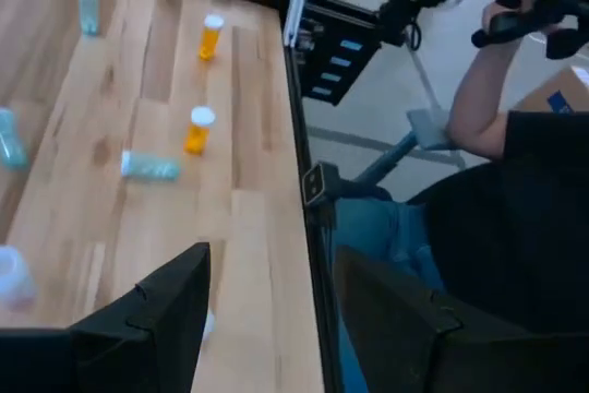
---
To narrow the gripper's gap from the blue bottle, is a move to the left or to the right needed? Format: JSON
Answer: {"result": "left"}
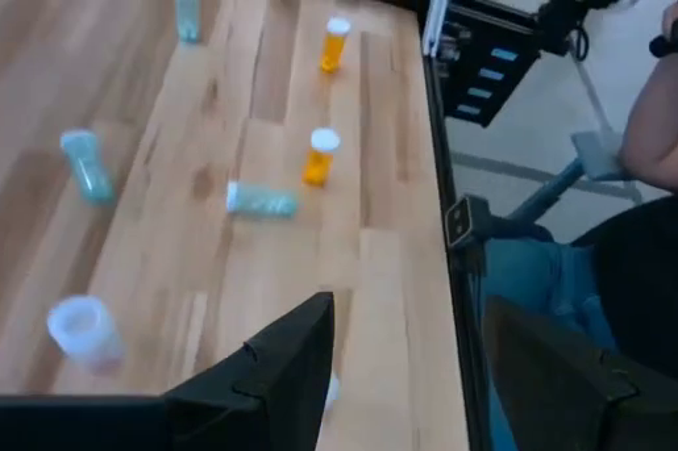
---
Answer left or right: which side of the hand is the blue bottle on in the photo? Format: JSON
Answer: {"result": "left"}
